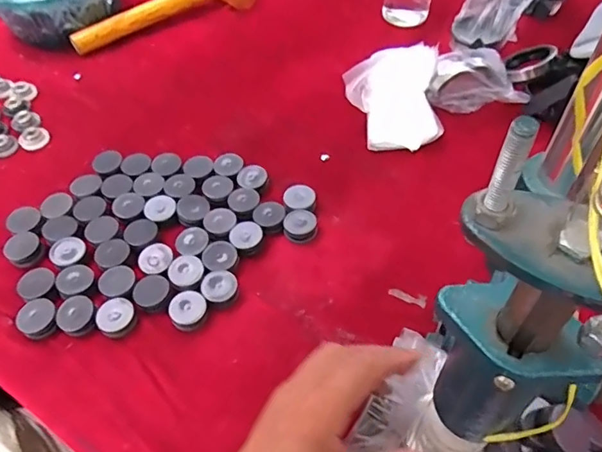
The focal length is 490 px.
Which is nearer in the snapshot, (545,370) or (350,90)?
(545,370)

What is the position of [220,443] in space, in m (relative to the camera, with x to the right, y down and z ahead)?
(-0.062, 0.168, 0.377)

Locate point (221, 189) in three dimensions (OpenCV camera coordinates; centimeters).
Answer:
(-8.5, -3.9, 52.9)

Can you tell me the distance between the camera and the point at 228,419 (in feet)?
1.274

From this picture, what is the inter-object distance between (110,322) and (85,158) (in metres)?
0.226

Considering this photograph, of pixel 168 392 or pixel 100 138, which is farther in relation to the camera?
pixel 100 138

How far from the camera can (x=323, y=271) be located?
473mm

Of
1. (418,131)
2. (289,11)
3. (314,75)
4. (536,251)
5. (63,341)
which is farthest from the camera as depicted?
(289,11)

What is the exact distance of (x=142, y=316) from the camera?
1.453 ft

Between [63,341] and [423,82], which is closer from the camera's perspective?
[63,341]

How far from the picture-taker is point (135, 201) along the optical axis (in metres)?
0.519

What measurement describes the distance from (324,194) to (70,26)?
478 millimetres

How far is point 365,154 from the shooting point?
575mm

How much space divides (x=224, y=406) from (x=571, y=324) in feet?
0.919

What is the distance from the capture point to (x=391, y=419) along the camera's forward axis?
0.348 meters

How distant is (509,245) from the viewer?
16.6 cm

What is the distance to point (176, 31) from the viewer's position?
0.726 meters

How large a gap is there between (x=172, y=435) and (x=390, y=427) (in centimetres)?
16.8

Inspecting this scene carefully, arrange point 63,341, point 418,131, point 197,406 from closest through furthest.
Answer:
1. point 197,406
2. point 63,341
3. point 418,131

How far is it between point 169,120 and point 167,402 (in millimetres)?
336

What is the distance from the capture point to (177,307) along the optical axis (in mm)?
442

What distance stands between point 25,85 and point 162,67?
0.609 ft

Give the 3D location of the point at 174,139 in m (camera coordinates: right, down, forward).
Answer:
(-0.149, -0.101, 0.575)
